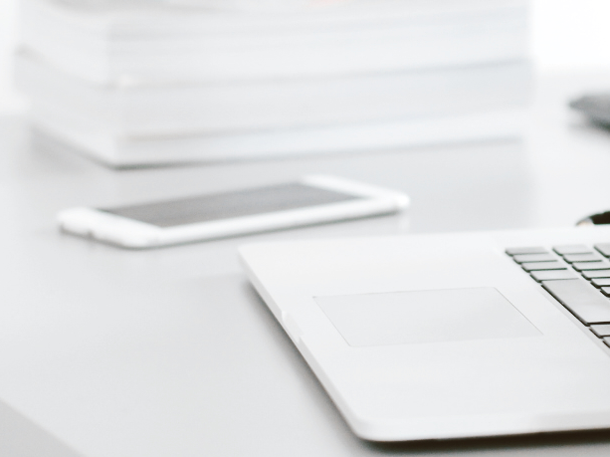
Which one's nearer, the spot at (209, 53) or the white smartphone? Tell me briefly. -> Going with the white smartphone.
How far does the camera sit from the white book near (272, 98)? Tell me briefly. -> Roughly 113.6 cm from the viewpoint.
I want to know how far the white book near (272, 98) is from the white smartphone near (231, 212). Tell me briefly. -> I get 19.1 cm.
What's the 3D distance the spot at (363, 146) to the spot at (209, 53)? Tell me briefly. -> Looks like 9.7 cm.
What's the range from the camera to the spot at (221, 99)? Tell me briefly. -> 112.3 cm.
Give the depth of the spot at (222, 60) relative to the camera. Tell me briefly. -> The spot at (222, 60) sits about 111.8 cm away.
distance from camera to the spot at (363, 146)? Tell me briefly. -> 116.0 cm from the camera.
